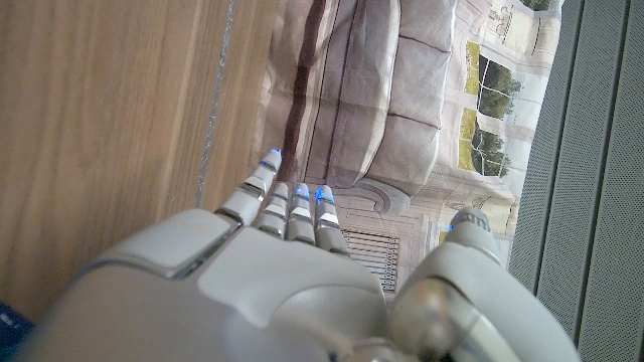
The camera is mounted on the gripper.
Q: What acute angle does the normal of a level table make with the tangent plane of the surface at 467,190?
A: 7°
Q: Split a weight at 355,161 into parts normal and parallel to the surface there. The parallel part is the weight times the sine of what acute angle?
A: 89°
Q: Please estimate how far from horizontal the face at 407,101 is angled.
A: 85°
